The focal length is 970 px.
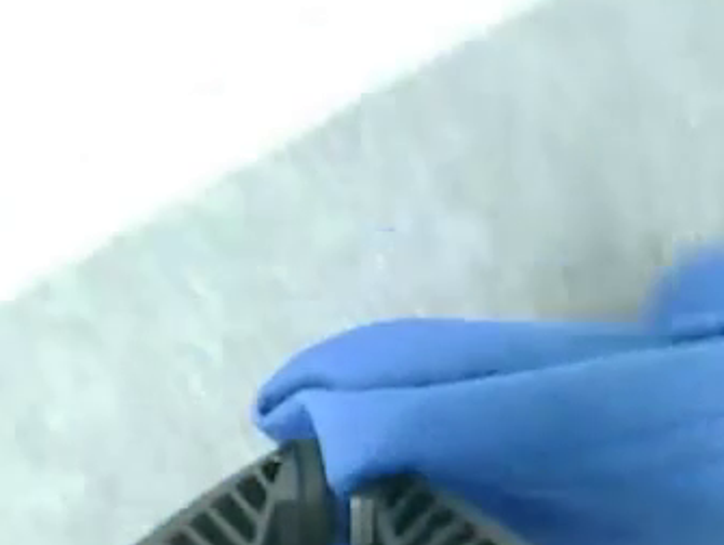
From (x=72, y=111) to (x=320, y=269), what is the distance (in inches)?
5.16

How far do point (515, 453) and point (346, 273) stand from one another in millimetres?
318

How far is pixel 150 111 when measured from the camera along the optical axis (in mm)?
464

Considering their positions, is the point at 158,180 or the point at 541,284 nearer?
the point at 541,284

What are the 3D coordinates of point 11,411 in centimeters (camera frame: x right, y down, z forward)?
(-16.1, 6.4, 45.3)

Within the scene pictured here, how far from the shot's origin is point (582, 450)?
0.437 feet

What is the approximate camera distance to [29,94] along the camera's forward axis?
1.407 ft

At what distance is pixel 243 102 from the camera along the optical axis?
48.3 cm

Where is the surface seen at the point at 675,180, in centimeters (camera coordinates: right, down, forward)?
(13.8, -4.0, 42.7)

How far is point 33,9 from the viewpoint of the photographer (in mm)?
404

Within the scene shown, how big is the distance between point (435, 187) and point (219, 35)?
0.120 m

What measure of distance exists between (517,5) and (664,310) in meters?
0.206

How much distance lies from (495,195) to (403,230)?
0.149 feet

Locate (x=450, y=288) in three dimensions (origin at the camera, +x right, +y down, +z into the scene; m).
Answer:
(0.039, 0.007, 0.429)

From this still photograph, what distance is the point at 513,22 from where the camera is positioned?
49.6 cm

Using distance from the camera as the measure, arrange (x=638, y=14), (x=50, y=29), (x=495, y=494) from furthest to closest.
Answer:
(x=638, y=14) → (x=50, y=29) → (x=495, y=494)

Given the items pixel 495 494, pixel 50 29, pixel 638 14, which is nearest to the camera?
pixel 495 494

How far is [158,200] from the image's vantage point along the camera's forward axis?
19.47 inches

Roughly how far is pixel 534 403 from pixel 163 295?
357 millimetres

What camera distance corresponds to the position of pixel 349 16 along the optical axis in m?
0.474

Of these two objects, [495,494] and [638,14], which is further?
[638,14]

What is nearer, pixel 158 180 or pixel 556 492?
pixel 556 492

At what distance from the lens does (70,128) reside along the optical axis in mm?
451
